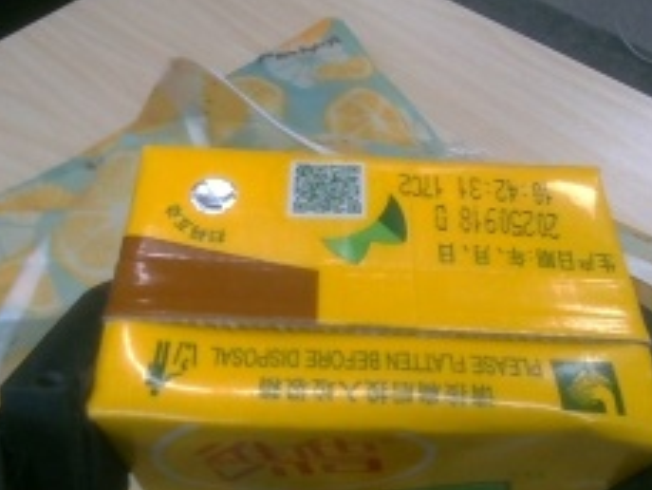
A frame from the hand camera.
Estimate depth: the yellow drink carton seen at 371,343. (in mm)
Looks like 67 millimeters.
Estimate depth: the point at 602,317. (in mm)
Looks like 71 millimeters.
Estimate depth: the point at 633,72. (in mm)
Looks like 1266 millimeters.
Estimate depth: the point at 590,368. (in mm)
Looks like 68 millimeters.
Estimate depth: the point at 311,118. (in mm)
Looks like 280 millimeters.
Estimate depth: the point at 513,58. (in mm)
Looks like 352 millimeters.
